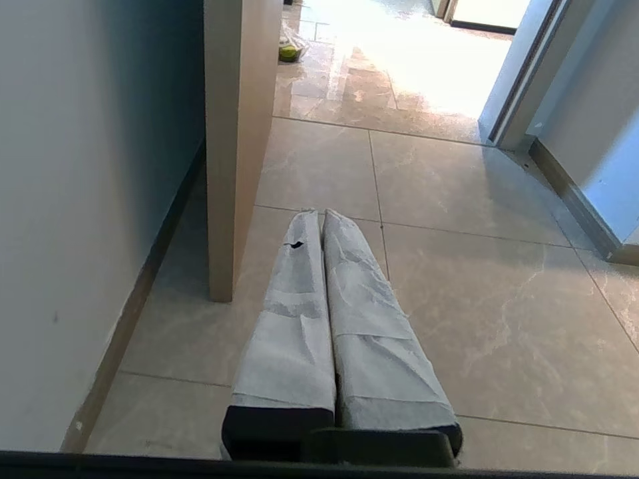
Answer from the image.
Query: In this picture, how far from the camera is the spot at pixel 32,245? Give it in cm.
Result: 50.8
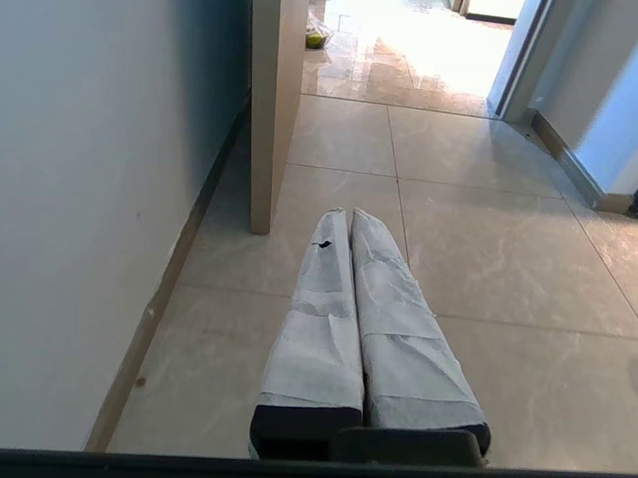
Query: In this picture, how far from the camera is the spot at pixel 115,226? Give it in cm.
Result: 70.9
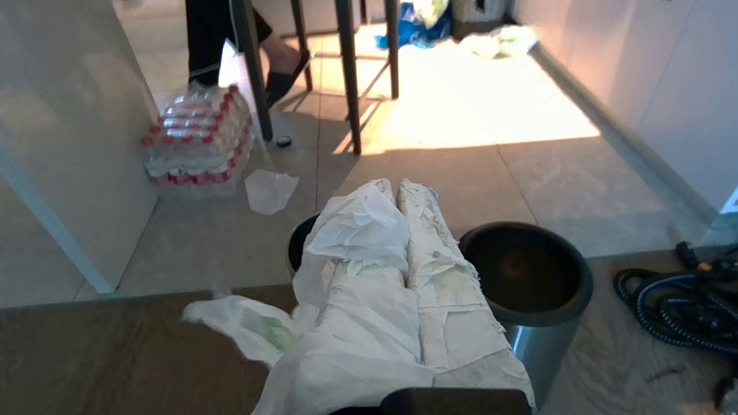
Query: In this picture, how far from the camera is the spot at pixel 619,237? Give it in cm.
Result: 107.9
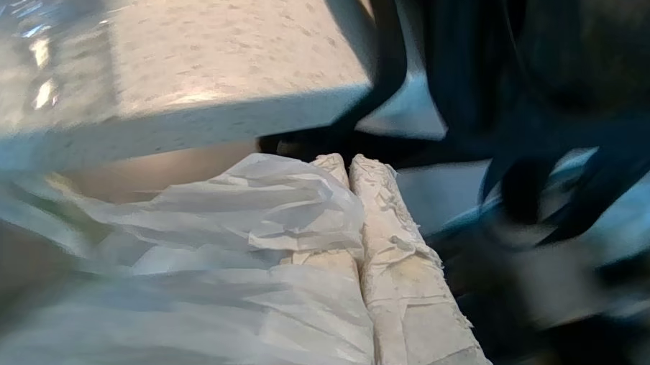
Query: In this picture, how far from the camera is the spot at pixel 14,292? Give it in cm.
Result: 86.9
